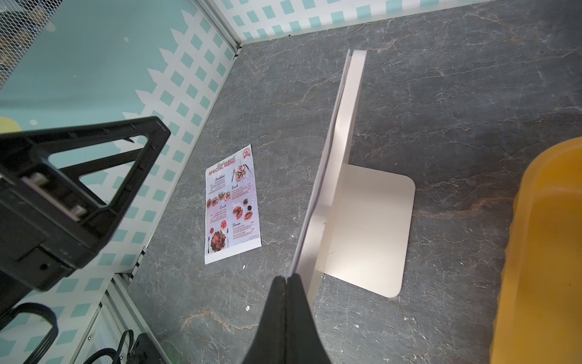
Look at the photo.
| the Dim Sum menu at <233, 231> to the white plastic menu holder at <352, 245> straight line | 23 centimeters |
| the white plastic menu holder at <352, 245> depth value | 29 centimeters |
